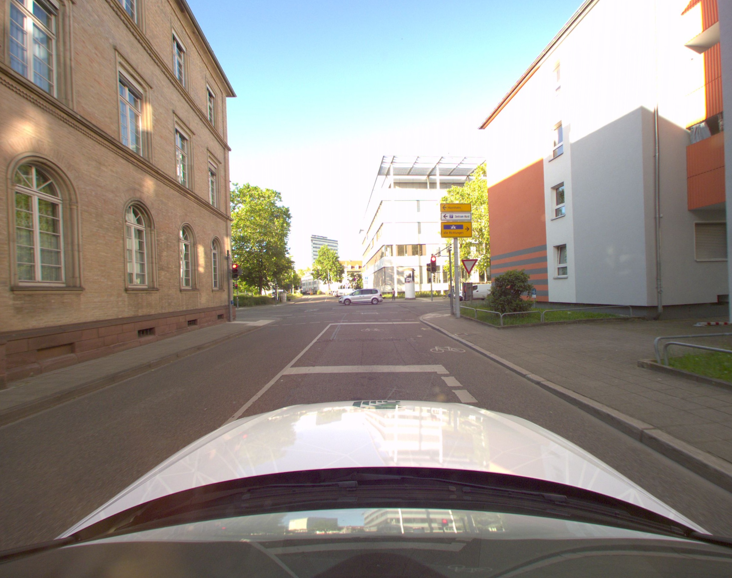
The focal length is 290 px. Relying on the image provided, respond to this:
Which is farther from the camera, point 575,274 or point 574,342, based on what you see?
point 575,274

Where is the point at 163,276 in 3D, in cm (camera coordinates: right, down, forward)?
(-733, -44, 1077)

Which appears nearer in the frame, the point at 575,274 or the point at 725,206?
the point at 725,206

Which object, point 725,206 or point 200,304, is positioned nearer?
point 725,206

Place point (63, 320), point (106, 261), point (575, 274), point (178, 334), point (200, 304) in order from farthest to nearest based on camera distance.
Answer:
point (200, 304)
point (575, 274)
point (178, 334)
point (106, 261)
point (63, 320)

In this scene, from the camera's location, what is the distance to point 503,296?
1124cm

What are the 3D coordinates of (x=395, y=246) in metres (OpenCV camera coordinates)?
(4.69, -6.60, 45.61)

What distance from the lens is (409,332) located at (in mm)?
10458

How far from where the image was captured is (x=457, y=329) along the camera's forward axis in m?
10.5

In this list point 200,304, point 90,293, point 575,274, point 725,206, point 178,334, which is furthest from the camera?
point 200,304

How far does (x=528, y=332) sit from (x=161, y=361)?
403 inches

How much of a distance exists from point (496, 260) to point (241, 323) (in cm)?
1591

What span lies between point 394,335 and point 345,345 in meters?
2.37

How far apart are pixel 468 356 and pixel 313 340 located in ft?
16.1

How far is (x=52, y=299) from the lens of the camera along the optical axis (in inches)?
261

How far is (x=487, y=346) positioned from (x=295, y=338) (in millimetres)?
6228

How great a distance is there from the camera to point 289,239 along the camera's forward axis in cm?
3876

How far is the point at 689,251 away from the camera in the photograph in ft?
31.6

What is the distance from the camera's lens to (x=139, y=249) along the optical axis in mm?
10173

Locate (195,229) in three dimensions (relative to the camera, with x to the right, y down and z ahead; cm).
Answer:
(-766, -266, 1333)

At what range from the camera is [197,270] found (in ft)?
44.0

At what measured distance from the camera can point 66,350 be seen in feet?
22.7

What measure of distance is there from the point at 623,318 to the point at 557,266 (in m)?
4.47
